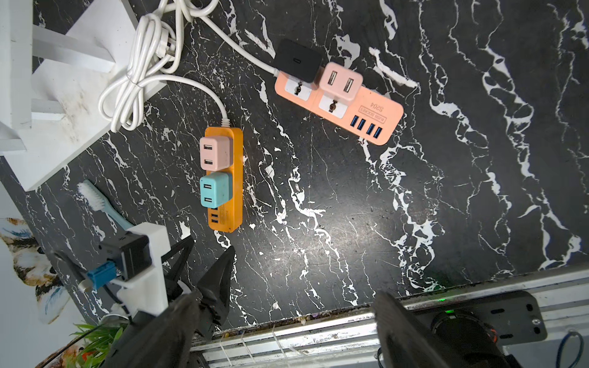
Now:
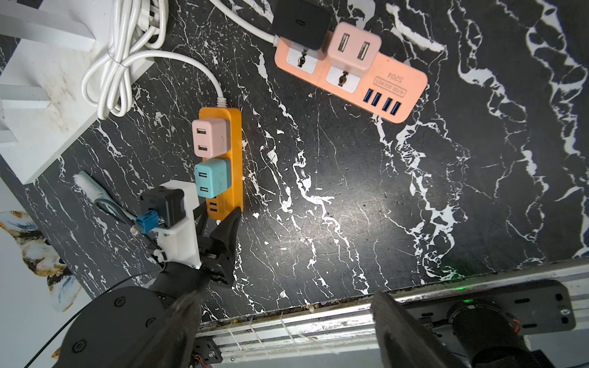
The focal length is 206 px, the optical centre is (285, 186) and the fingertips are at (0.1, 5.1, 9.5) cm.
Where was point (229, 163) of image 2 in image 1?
[231, 176]
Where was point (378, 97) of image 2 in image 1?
[363, 122]
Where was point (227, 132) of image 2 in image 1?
[230, 149]
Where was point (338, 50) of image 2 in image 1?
[328, 83]
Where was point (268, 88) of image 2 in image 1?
[268, 111]
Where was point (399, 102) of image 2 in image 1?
[381, 127]
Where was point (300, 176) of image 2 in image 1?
[295, 190]
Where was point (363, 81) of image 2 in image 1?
[350, 109]
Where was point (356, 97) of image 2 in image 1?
[344, 122]
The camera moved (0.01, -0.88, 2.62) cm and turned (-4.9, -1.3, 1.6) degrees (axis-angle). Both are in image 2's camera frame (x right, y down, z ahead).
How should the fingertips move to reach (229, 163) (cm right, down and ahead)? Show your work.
Same point in image 1: (231, 176)
Lens distortion: small
Without the rotation = (231, 176) rotated by (4.9, 1.3, -1.6) degrees = (235, 160)
Parallax in x = 235 - 229 = 6 px, too small to triangulate
Estimated depth ≈ 27.8 cm
Right of the camera ≈ -7.6 cm
Down from the camera ≈ -2.9 cm
Offset = (right, down, depth) - fingertips = (-7.6, -2.9, 27.8) - (0.1, 5.1, 9.5) = (-7.7, -8.0, 18.3) cm
Between the fingers? no
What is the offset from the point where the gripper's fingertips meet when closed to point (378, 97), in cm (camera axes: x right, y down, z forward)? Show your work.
Same point in image 1: (363, 122)
Lens distortion: small
Without the rotation = (363, 122) rotated by (4.9, 1.3, -1.6) degrees = (369, 99)
Parallax in x = 369 - 378 = -9 px, too small to triangulate
Estimated depth ≈ 21.9 cm
Right of the camera ≈ 9.9 cm
Down from the camera ≈ -8.8 cm
Offset = (right, down, depth) - fingertips = (9.9, -8.8, 21.9) - (0.1, 5.1, 9.5) = (9.8, -13.9, 12.4) cm
Between the fingers? no
